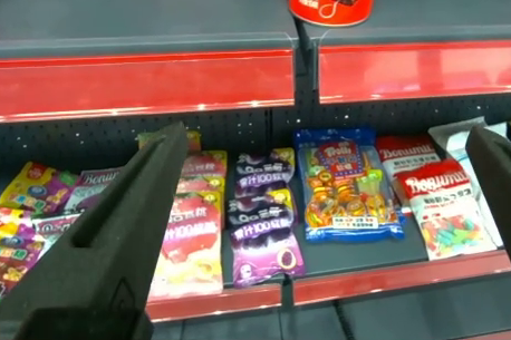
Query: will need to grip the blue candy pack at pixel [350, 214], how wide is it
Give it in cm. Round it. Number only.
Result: 15
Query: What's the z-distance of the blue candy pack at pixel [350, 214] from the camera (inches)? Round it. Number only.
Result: 24
